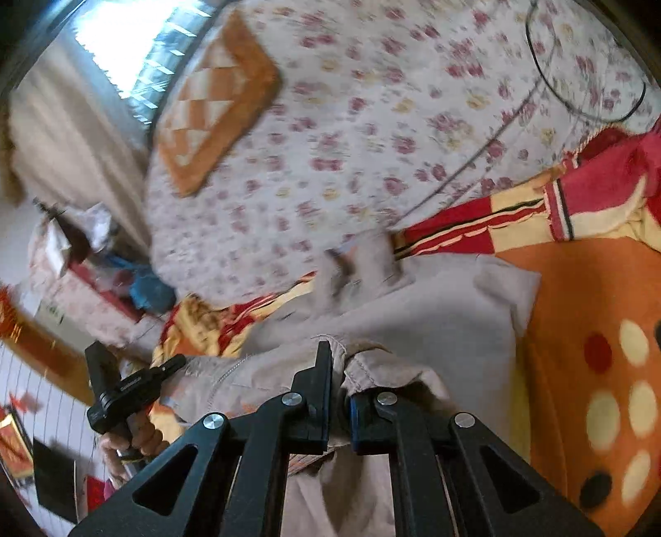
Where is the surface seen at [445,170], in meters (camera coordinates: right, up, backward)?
(0.140, 0.139, -0.277)

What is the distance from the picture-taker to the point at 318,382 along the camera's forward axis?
90 millimetres

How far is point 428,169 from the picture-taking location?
0.288 metres

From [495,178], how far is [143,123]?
1.086m

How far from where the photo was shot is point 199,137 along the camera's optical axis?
0.404 meters

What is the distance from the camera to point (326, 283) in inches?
13.81

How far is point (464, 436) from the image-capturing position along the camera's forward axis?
0.186 ft

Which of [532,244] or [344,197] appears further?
[344,197]

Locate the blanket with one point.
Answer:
(578, 289)

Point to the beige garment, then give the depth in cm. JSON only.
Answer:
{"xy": [433, 313], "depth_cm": 20.4}

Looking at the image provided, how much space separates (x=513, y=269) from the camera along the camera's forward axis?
0.582ft

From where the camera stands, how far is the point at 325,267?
14.73 inches

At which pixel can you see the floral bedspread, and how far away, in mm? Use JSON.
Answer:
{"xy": [372, 144], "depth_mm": 314}

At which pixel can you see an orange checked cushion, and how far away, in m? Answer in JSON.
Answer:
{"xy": [215, 103], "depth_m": 0.346}

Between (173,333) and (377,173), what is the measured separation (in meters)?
0.716

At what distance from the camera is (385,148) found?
0.305 meters

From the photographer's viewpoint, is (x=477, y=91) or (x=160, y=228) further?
(x=160, y=228)

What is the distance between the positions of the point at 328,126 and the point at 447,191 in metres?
0.206

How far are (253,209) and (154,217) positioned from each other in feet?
1.500

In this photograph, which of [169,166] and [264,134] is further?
[169,166]

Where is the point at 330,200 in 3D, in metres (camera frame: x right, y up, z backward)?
(-0.006, 0.123, -0.378)
